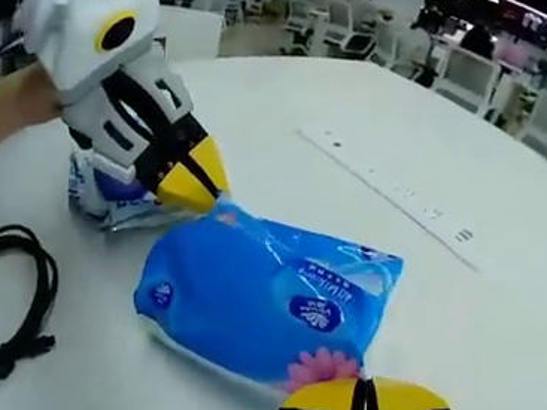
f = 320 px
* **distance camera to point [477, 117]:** 70.9 cm
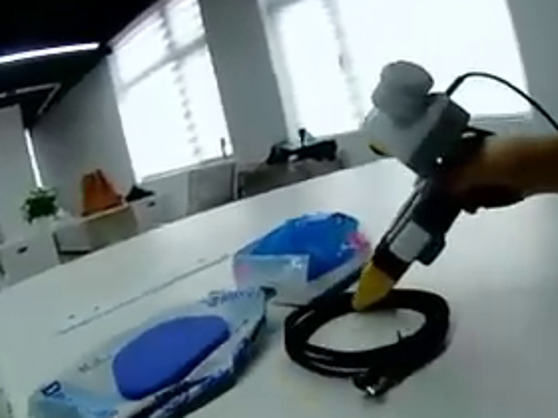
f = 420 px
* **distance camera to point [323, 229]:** 43.7 cm
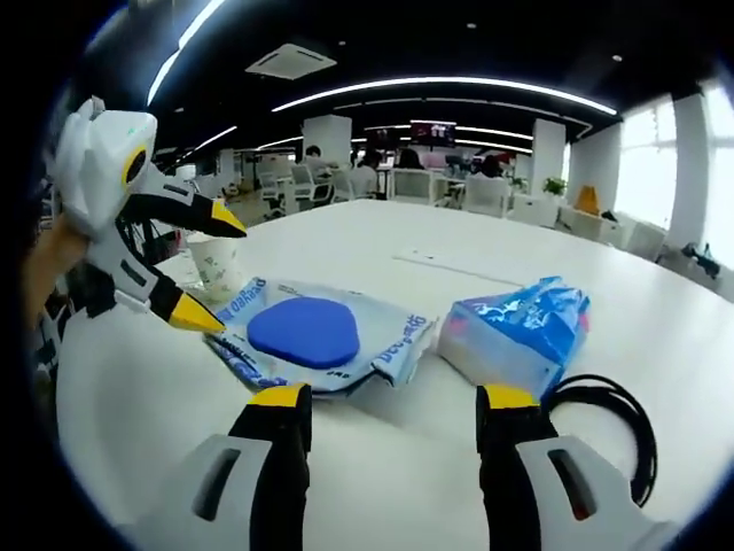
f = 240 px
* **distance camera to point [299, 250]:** 42.5 cm
